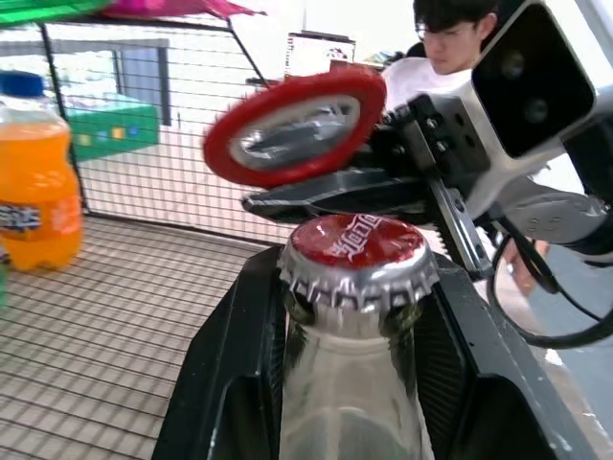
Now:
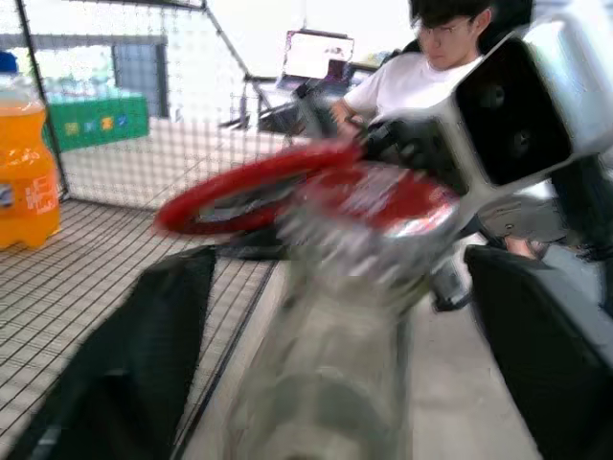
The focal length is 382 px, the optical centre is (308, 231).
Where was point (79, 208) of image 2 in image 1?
[98, 224]
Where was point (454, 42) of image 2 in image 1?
[458, 47]
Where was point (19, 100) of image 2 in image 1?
[44, 122]
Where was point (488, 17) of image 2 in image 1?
[492, 22]
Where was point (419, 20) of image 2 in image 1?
[423, 24]
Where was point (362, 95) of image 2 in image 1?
hidden
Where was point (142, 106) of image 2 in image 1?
[151, 116]
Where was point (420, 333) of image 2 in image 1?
hidden
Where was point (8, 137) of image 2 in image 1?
[36, 160]
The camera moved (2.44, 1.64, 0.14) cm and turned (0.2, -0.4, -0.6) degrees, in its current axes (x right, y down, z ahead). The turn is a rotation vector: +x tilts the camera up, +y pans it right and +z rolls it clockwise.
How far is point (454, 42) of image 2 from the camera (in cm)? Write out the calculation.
Match in image 1: (458, 47)
Lens distortion: small
Corrected for the turn = (458, 47) rotated by (-0.2, 0.4, 0.6) degrees = (463, 50)
Shift in x = 463 - 454 = 9 px, too small to triangulate
Depth ≈ 96.5 cm
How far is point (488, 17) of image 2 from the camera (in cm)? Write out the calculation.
Match in image 1: (492, 22)
Lens distortion: small
Corrected for the turn = (492, 22) rotated by (-0.2, 0.4, 0.6) degrees = (497, 25)
Shift in x = 497 - 488 = 9 px, too small to triangulate
Depth ≈ 95.0 cm
